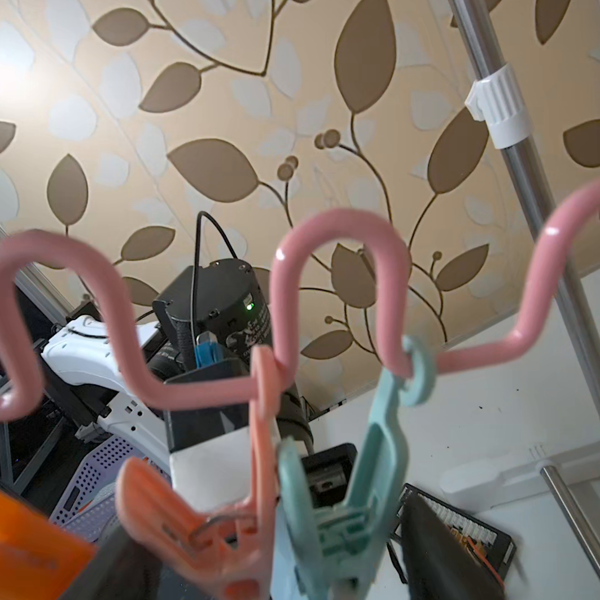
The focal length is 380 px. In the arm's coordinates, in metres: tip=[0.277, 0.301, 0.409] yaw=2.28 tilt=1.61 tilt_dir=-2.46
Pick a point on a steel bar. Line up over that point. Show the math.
Steel bar: at (473, 2)
Where the gripper would land: (279, 520)
Gap right in the image ≈ 0.195 m
Gap up in the image ≈ 0.247 m
Image right, in the arm's axes = (cos(yaw), sin(yaw)) = (cos(2.28), sin(2.28)) = (-0.651, 0.759)
Image up, in the arm's axes = (-sin(yaw), cos(yaw)) = (-0.759, -0.651)
Move = gap right * image right + gap up * image up = 0.195 * (-0.651, 0.759) + 0.247 * (-0.759, -0.651) = (-0.314, -0.013) m
Goal = tip + move = (0.277, 0.301) + (-0.314, -0.013) = (-0.037, 0.288) m
Length of the move = sqrt((-0.314)^2 + (-0.013)^2) = 0.314 m
Lined up already (within 0.02 m)? 0.314 >= 0.02, so no
